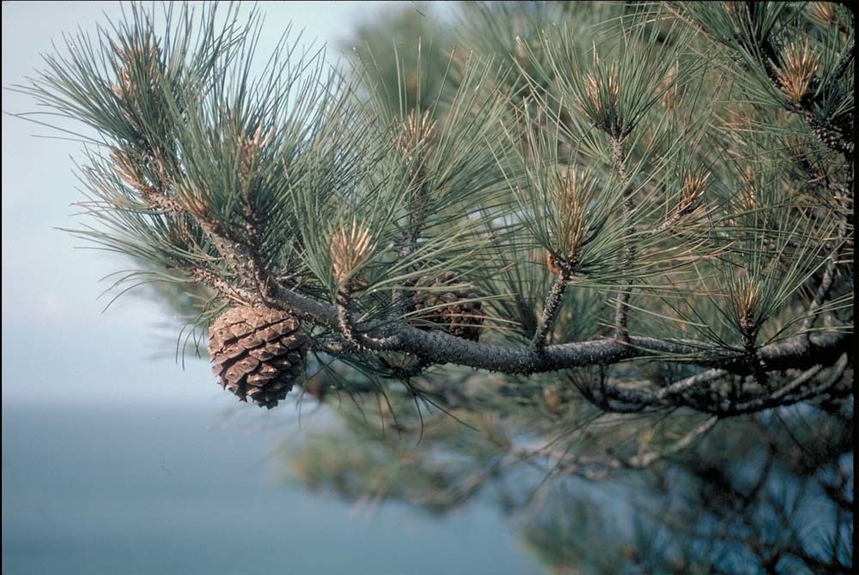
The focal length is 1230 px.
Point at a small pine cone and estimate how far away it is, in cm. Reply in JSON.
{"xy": [257, 353], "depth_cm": 131.6}
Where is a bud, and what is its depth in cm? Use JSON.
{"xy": [570, 214], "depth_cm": 132.7}
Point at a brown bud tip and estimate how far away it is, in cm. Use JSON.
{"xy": [349, 249], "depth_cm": 122.8}
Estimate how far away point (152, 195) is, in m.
1.35
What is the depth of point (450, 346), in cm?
143.8
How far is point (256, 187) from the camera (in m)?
1.24
